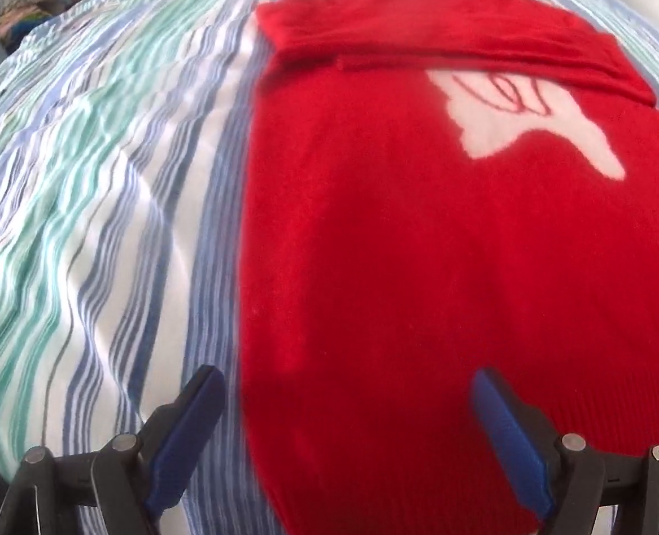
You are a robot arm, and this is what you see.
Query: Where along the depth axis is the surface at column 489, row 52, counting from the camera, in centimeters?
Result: Approximately 20.8 centimeters.
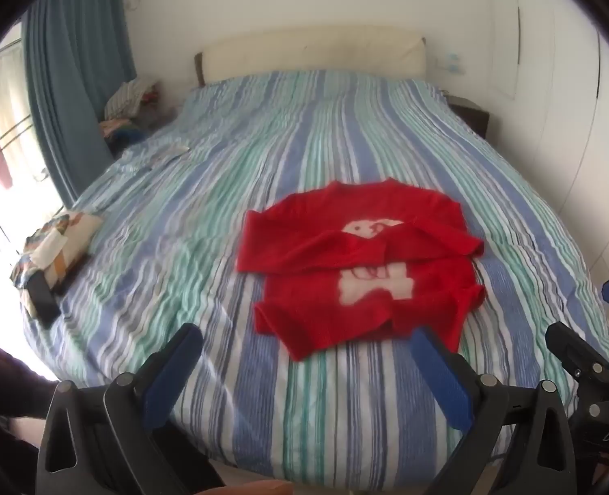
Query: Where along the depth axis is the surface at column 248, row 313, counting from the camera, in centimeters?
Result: Approximately 35.6 centimeters.
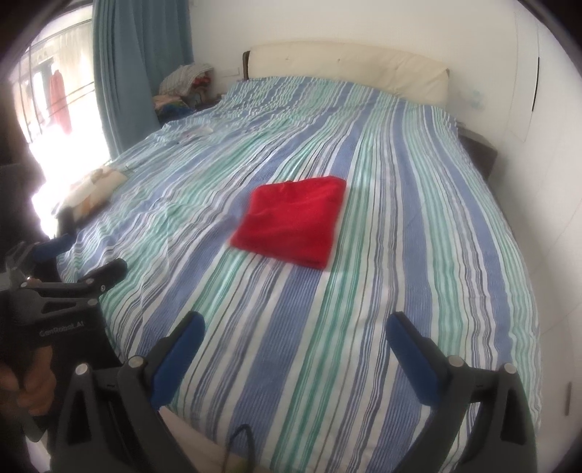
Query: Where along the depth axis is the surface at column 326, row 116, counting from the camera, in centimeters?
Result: Approximately 106.2 centimeters.
